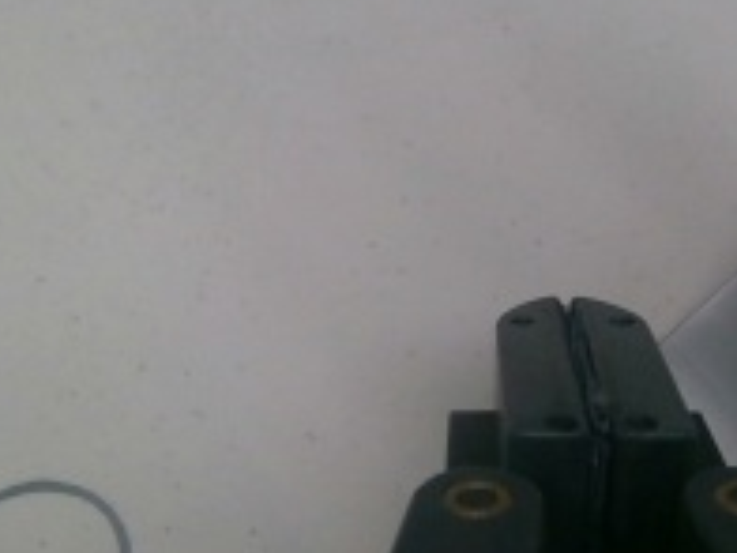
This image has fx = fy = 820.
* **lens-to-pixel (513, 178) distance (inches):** 4.9
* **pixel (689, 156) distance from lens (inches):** 4.8
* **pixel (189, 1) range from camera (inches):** 5.7
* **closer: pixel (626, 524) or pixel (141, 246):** pixel (626, 524)
